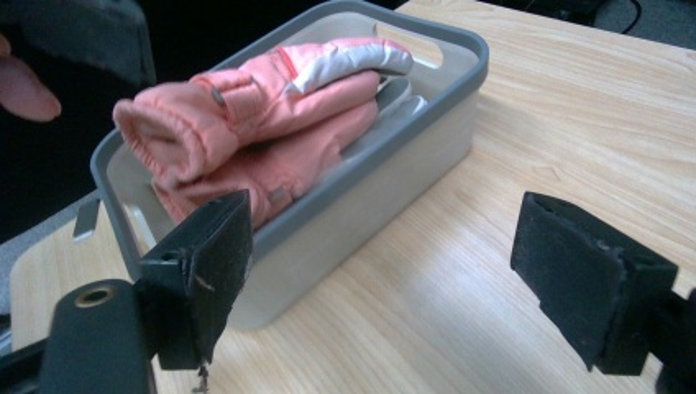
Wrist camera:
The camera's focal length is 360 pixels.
### Guess how far the point at 132,23 is from the lens. Tell me briefly.
It's about 4.1 inches away.

### camera to the grey bin at 386,189 longer than camera to the point at 657,28? (Y/N)
N

### What is the direct line distance between the grey bin at 386,189 and the point at 76,132? Tell me briefly.
roughly 47.2 inches

### Determine whether the point at 568,229 or the point at 311,306 is closer to the camera. Tell me briefly.
The point at 568,229 is nearer the lens.

### For the point at 76,132 and the point at 350,132, whose distance to the camera is larger? Tell me briefly.
The point at 76,132.

